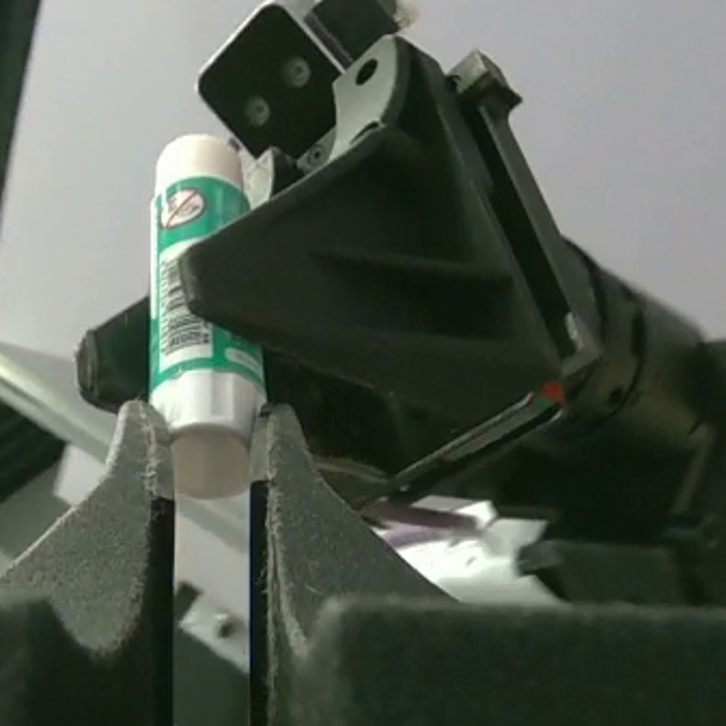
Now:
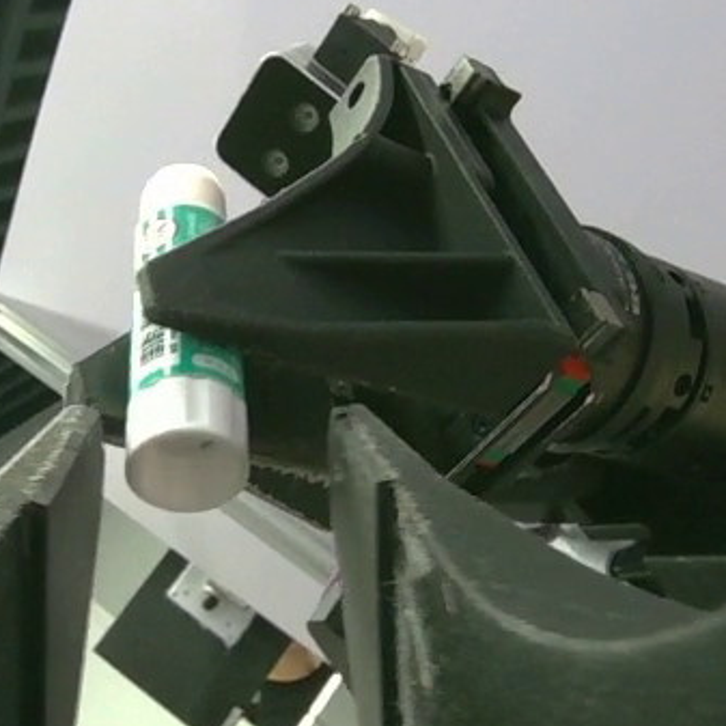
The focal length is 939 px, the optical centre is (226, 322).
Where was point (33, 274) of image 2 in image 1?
[21, 317]
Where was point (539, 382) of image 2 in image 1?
moved
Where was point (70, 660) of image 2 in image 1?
moved
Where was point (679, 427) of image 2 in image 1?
moved
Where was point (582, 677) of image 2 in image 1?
on the gripper
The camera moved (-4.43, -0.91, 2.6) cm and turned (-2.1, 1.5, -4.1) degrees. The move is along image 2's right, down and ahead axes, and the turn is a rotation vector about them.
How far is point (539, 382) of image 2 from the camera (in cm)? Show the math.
In image 1: it moved, so can't triangulate
Depth ≈ 17.6 cm
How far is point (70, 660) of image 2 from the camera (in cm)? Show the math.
In image 1: it moved, so can't triangulate
Depth ≈ 13.7 cm
